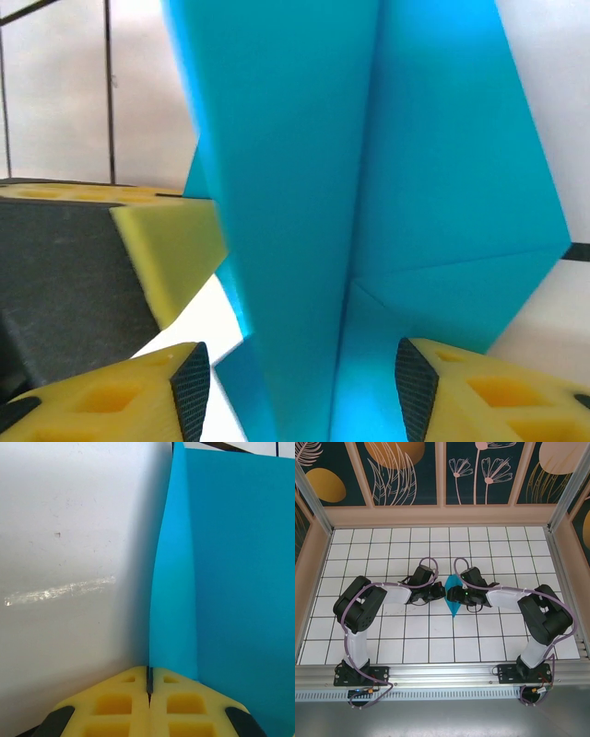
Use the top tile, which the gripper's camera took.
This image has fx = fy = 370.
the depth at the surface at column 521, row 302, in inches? 3.3
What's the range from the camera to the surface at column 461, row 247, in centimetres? 9.0
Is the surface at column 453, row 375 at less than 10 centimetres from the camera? Yes.
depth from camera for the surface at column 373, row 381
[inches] 4.2
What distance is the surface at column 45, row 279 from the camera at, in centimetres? 8.4
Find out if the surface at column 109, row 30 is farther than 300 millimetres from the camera No.
